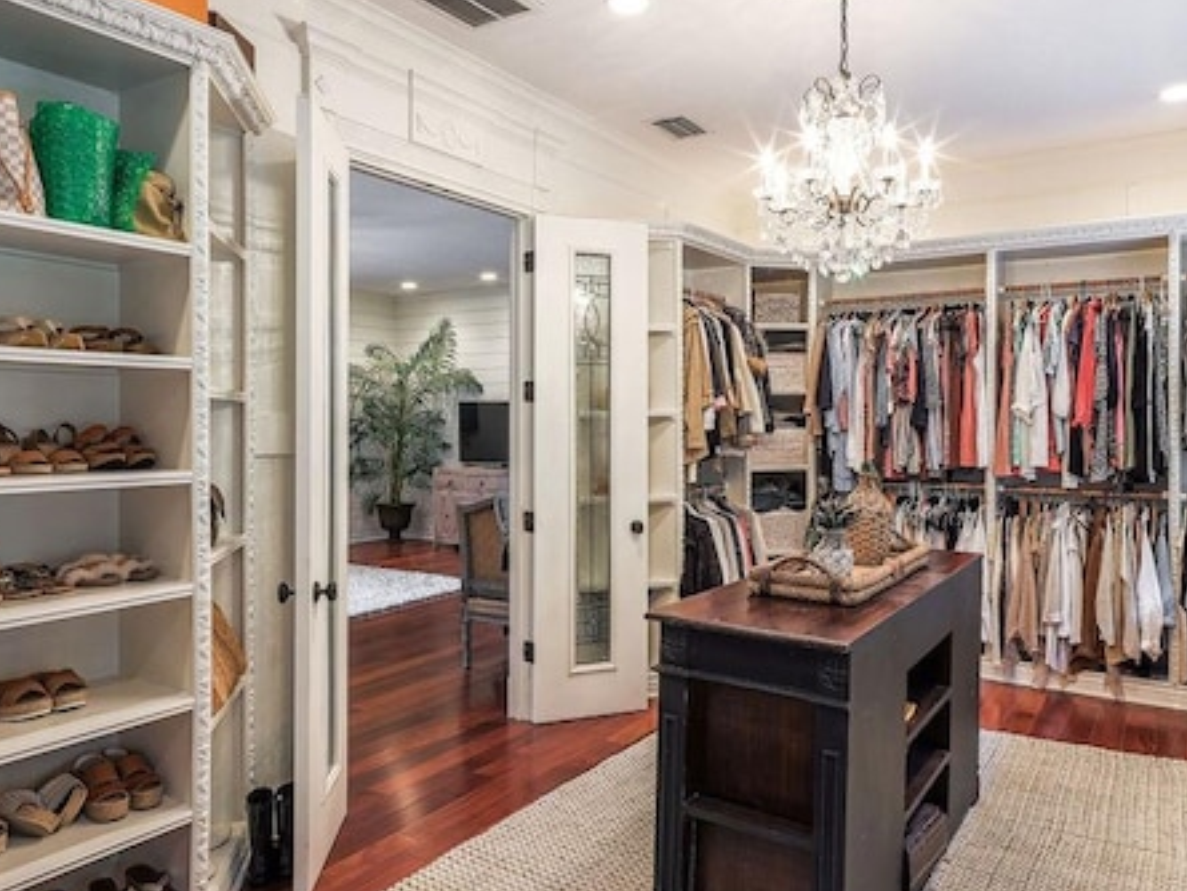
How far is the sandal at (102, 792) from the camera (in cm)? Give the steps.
Edges: (96, 753), (110, 822)
True size ≈ 17.4 cm
Apparent size = √((110 − 96)² + (822 − 753)²) = 70 px
Focal length ≈ 880 px
Depth = focal length × true size / apparent size = 880 × 17.4 / 70 = 218.7 cm
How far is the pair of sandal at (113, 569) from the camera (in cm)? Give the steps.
Edges: (53, 573), (157, 567)
True size ≈ 25.2 cm
Apparent size = √((157 − 53)² + (573 − 567)²) = 104 px
Depth = focal length × true size / apparent size = 880 × 25.2 / 104 = 213.2 cm
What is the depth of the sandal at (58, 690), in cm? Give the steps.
Edges: (40, 684), (88, 684)
True size ≈ 11.3 cm
Apparent size = 88 − 40 = 48 px
Depth = focal length × true size / apparent size = 880 × 11.3 / 48 = 207.2 cm
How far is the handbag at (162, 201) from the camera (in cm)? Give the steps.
Edges: (158, 169), (158, 238)
True size ≈ 16.4 cm
Apparent size = 238 − 169 = 69 px
Depth = focal length × true size / apparent size = 880 × 16.4 / 69 = 209.2 cm
